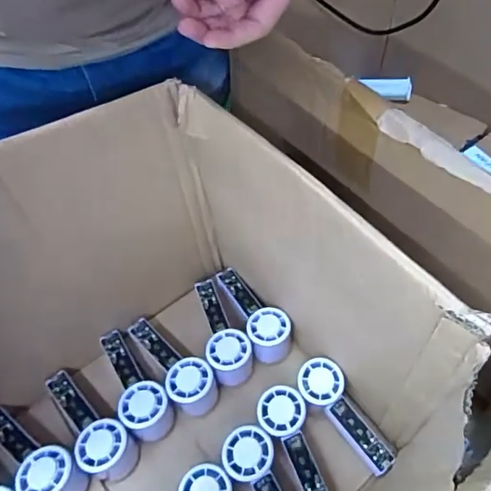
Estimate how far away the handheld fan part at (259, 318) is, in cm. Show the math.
Opposite edges: (228, 268), (276, 363)
Actual size ≈ 14.9 cm
Apparent size = √((276 - 228)² + (363 - 268)²) = 106 px
Focal length ≈ 470 px
Depth = focal length · actual size / apparent size = 470 · 14.9 / 106 = 66.1 cm
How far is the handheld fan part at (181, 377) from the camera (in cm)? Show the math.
Opposite edges: (143, 318), (206, 414)
Actual size ≈ 14.9 cm
Apparent size = √((206 - 143)² + (414 - 318)²) = 115 px
Depth = focal length · actual size / apparent size = 470 · 14.9 / 115 = 60.9 cm
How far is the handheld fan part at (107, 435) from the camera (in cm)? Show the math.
Opposite edges: (46, 381), (134, 469)
Actual size ≈ 14.8 cm
Apparent size = √((134 - 46)² + (469 - 381)²) = 124 px
Depth = focal length · actual size / apparent size = 470 · 14.8 / 124 = 56.1 cm
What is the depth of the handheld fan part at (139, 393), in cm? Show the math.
Opposite edges: (107, 333), (160, 440)
Actual size ≈ 15.2 cm
Apparent size = √((160 - 107)² + (440 - 333)²) = 119 px
Depth = focal length · actual size / apparent size = 470 · 15.2 / 119 = 60.0 cm
